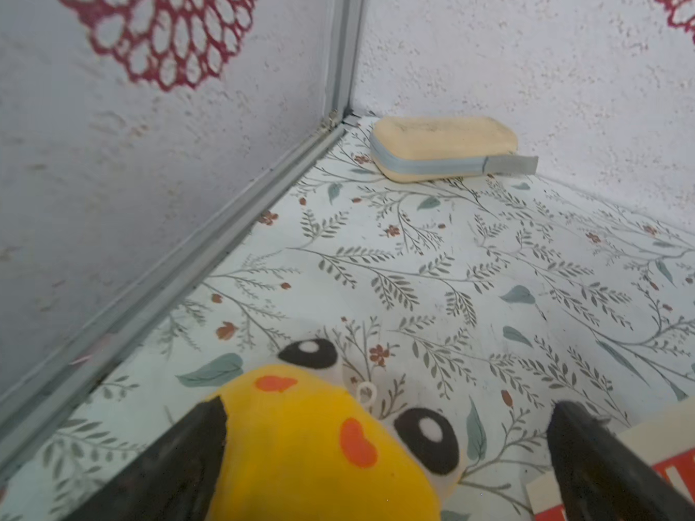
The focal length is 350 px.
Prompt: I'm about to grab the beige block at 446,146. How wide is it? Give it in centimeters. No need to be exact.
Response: About 7 centimeters.

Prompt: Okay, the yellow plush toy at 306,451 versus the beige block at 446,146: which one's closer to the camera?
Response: The yellow plush toy is in front.

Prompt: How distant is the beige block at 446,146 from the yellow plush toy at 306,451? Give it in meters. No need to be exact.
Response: Around 0.30 meters.

